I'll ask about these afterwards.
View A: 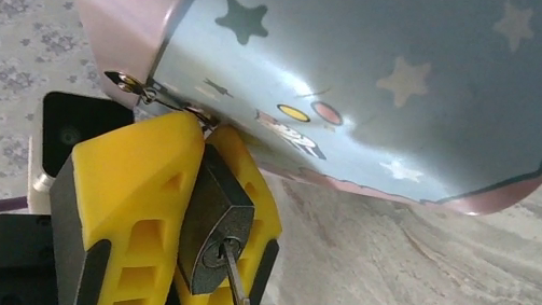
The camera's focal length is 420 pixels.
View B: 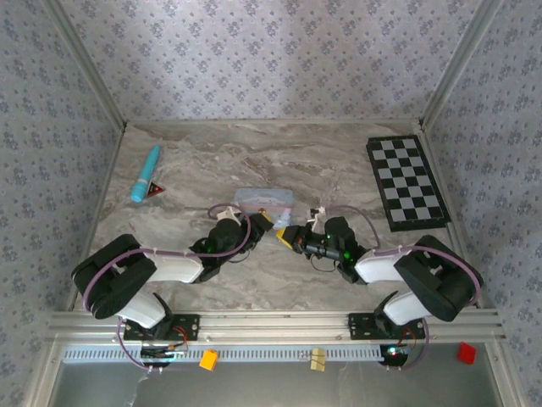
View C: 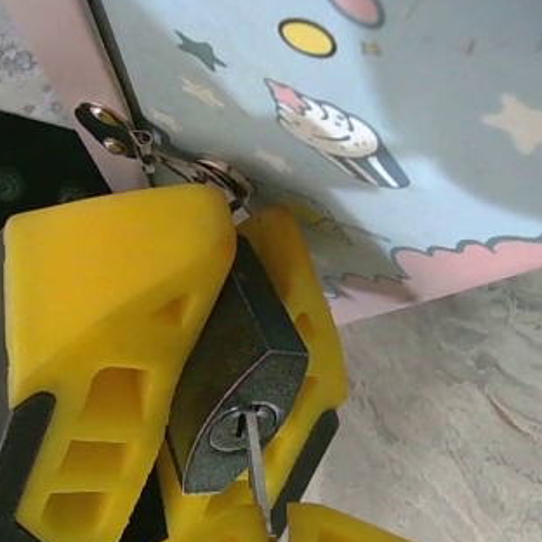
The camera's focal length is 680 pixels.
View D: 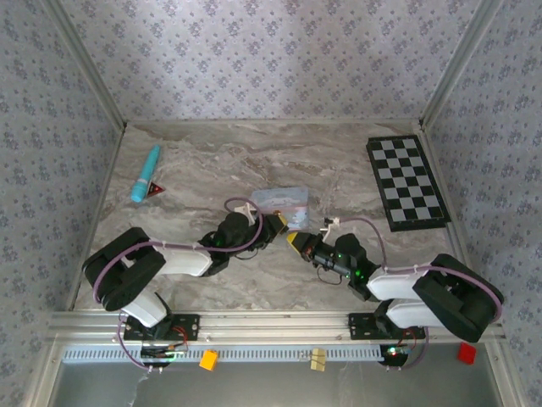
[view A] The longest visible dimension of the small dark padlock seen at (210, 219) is 35 mm.
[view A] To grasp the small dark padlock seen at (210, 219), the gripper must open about 18 mm.
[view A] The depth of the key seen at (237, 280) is 104 mm.
